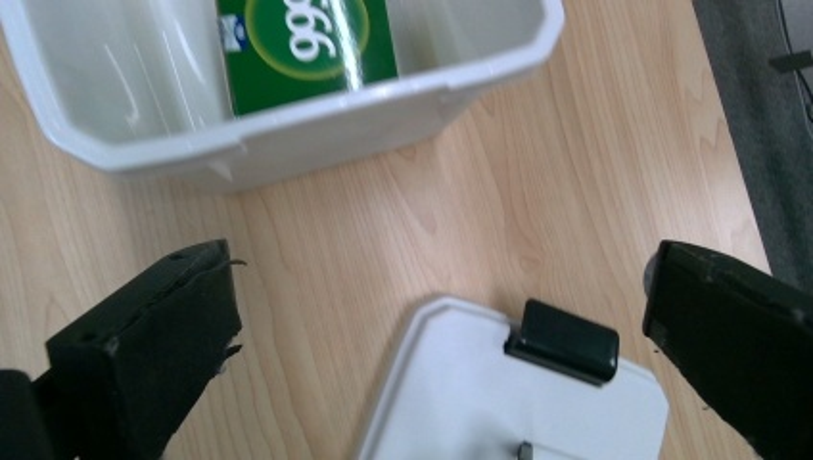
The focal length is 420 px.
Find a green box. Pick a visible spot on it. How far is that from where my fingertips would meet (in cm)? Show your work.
Where the fingertips would meet: pixel (438, 254), depth ≈ 11.2 cm
Green box: pixel (305, 46), depth ≈ 18.5 cm
Ahead = object depth - fingertip depth = 18.5 - 11.2 = 7.3 cm
Right of the fingertips ≈ -5.3 cm
Down from the fingertips ≈ -8.8 cm
Total distance = √(ahead² + right² + down²) = √(7.3² + (-5.3)² + (-8.8)²) = 12.6 cm
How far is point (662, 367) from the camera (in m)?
0.294
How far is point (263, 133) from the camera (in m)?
0.132
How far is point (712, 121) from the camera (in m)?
0.316
